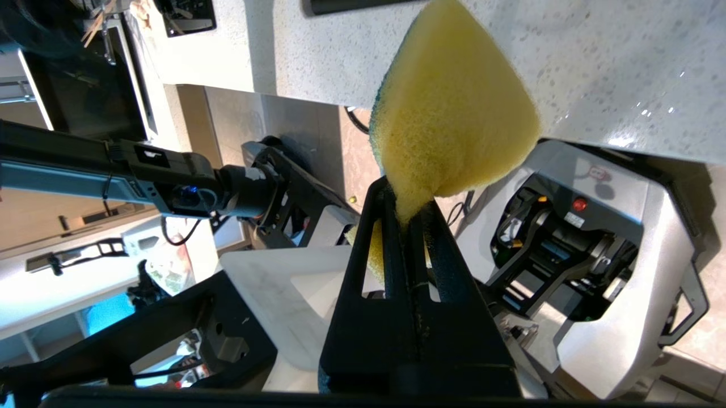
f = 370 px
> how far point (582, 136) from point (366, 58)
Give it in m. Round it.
0.23 m
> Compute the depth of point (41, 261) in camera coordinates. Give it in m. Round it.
2.83 m
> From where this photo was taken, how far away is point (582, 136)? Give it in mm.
244 mm
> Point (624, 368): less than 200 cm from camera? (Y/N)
Y
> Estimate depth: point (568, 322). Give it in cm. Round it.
101 cm
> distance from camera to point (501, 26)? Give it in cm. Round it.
26 cm
